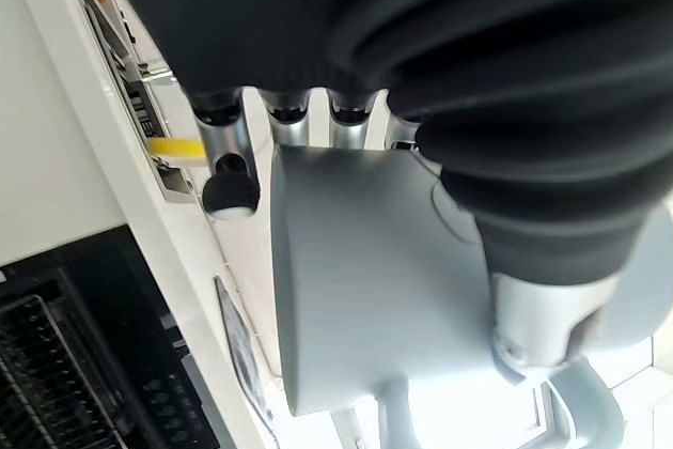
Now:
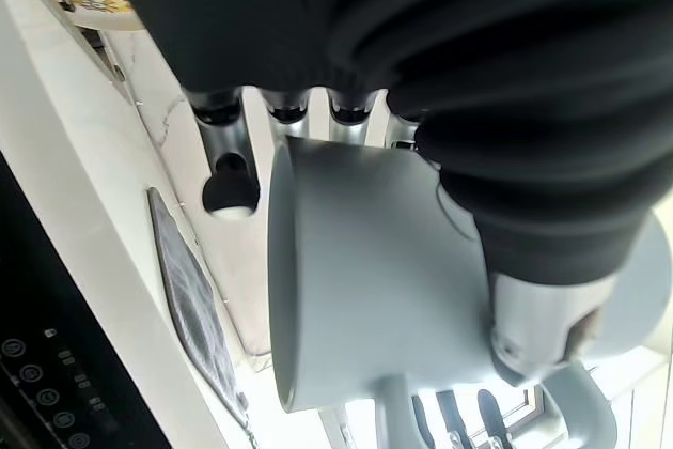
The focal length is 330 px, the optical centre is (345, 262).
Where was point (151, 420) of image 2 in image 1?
[218, 425]
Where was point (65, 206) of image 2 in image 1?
[186, 315]
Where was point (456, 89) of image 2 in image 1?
on the gripper
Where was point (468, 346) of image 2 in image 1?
moved
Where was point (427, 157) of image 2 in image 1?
on the gripper
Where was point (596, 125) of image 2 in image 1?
on the gripper
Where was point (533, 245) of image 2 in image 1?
on the gripper
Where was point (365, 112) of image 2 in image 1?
on the gripper
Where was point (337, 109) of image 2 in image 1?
on the gripper
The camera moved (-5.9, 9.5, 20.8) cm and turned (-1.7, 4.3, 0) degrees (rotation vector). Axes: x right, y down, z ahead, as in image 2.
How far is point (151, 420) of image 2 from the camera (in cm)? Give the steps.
Match in image 1: (218, 425)
Lens distortion: small
Without the rotation = (218, 425) rotated by (1.7, -4.3, 0) degrees = (191, 418)
Shift in x = 191 - 151 = 40 px
Pixels from centre = 191 - 345 = -154 px
Depth = (focal length × move right - pixels from centre × move ahead) / shift = (330 × (-5.9) - (-154) × 20.8) / 40 = (-1947 - (-3203.2)) / 40 = 1256.2 / 40 = 31.4 cm
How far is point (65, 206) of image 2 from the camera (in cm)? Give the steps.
Match in image 1: (186, 315)
Lens distortion: small
Without the rotation = (186, 315) rotated by (1.7, -4.3, 0) degrees = (155, 307)
Shift in y = 307 - 206 = 101 px
Pixels from centre = 307 - 262 = 45 px
Depth = (focal length × move down - pixels from centre × move ahead) / shift = (330 × 9.5 - 45 × 20.8) / 101 = (3135 - 936) / 101 = 2199 / 101 = 21.8 cm
